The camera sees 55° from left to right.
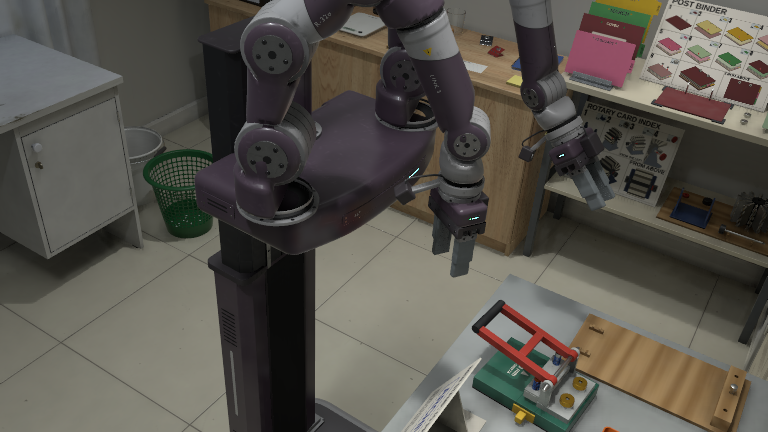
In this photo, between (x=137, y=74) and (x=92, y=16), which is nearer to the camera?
(x=92, y=16)

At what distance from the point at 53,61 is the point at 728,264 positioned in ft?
8.84

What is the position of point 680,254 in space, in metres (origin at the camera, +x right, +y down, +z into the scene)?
(1.240, 0.161, 3.071)

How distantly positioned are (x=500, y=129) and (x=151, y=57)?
1744 millimetres

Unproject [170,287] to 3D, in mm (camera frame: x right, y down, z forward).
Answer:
(-805, 270, 2769)

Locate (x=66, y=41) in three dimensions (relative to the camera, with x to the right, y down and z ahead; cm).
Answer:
(-127.6, -70.1, 295.0)

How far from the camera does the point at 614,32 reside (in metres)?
2.53

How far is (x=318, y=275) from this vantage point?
2.87m

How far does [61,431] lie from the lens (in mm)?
2211

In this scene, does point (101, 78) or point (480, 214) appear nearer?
point (480, 214)

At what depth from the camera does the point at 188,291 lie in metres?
2.76

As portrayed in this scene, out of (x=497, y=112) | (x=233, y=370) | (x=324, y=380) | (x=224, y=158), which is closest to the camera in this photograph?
(x=224, y=158)

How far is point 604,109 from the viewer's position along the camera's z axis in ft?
9.26

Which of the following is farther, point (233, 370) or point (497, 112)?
point (497, 112)

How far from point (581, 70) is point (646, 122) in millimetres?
378

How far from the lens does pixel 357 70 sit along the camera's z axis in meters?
2.99

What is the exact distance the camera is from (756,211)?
101.19 inches

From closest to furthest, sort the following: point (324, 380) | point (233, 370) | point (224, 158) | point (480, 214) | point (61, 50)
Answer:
point (480, 214) → point (224, 158) → point (233, 370) → point (324, 380) → point (61, 50)

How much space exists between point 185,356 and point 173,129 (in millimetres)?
1602

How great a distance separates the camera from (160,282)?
2.79m

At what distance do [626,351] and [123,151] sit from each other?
1938mm

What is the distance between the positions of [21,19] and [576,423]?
8.296 feet

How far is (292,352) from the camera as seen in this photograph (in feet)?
5.62
